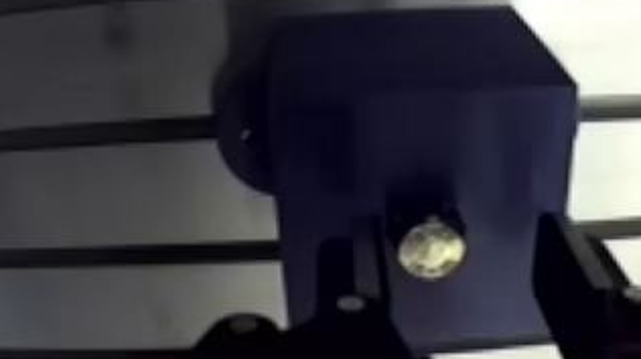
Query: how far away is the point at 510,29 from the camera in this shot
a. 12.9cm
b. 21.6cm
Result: b
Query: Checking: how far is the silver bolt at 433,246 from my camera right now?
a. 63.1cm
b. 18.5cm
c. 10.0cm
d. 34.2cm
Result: b
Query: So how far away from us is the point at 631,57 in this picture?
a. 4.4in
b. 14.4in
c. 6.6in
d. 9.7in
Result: d
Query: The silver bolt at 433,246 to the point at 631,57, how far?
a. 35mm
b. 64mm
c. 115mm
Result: c
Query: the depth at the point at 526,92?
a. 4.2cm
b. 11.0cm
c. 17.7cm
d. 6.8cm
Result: c
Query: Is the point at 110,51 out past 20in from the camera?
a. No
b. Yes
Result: a
